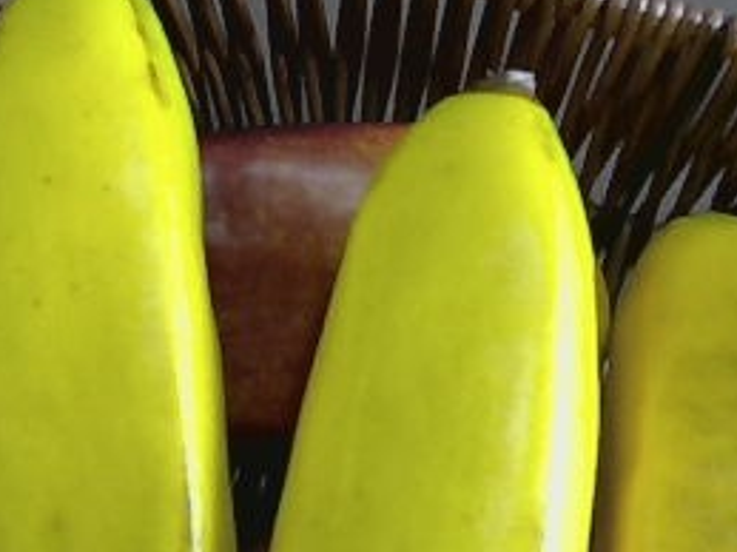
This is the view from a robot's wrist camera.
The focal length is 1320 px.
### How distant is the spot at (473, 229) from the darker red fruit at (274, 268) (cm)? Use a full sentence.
The distance of the darker red fruit at (274, 268) from the spot at (473, 229) is about 4.5 centimetres.

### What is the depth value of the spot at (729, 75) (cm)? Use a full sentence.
From where the picture was taken, the spot at (729, 75) is about 23.4 centimetres away.

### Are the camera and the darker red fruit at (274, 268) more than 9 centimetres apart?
Yep.

